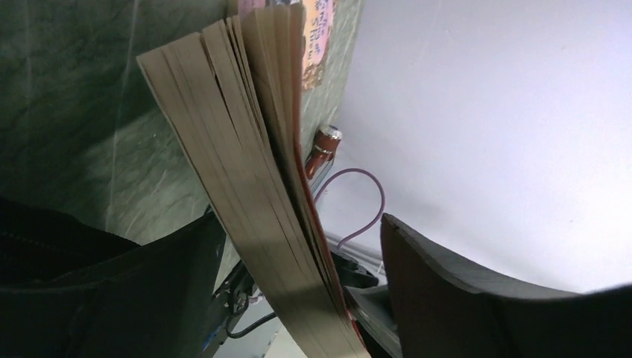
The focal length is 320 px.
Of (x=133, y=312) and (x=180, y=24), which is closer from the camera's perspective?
(x=133, y=312)

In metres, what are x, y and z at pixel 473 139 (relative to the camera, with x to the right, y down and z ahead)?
(0.274, -0.073, 0.554)

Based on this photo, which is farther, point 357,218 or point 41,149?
point 357,218

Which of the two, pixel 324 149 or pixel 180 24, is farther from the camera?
pixel 324 149

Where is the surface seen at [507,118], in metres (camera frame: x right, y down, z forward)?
(0.311, -0.101, 0.514)

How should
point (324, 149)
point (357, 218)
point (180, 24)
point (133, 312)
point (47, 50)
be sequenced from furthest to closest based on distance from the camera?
point (357, 218), point (324, 149), point (180, 24), point (47, 50), point (133, 312)

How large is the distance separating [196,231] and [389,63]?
1.663ft

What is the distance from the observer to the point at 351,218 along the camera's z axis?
773 mm

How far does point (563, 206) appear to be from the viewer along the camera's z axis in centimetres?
55.4

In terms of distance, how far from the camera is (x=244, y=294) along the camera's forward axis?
0.43 metres

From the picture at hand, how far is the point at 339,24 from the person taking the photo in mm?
413

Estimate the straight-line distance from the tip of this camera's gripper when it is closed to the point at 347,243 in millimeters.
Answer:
629

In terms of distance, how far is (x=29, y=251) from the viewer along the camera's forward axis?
0.10m

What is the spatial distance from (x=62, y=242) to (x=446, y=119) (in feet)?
1.84

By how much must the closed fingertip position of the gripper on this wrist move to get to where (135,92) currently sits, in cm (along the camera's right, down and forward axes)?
(-8.3, -6.1, 0.9)

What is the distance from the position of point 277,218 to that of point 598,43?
539mm

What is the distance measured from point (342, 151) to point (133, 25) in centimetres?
54.9

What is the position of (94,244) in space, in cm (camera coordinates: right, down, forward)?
(-7.8, 2.2, 11.2)

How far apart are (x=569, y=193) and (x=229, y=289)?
56.6cm

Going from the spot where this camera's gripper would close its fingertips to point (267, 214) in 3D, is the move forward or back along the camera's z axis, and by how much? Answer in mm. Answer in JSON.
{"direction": "back", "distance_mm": 46}

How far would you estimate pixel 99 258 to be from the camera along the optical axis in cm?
11.2

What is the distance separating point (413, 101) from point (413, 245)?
50.6 centimetres

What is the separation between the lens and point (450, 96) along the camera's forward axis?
530 millimetres

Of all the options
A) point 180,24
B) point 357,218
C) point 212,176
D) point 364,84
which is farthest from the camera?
point 357,218

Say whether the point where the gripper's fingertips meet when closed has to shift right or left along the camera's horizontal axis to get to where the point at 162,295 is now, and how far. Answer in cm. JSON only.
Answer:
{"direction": "left", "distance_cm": 3.4}

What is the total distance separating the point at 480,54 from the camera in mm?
482

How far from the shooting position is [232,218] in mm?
102
